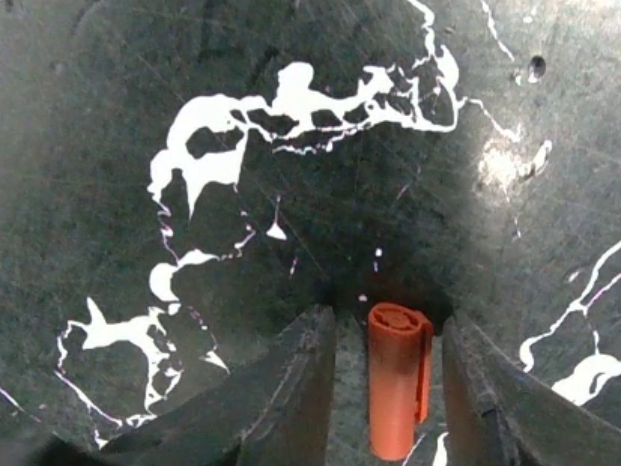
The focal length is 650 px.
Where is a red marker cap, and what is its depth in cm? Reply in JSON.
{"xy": [400, 329], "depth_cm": 14.1}
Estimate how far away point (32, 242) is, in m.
0.14
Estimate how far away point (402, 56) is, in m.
0.12
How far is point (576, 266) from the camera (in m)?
0.14
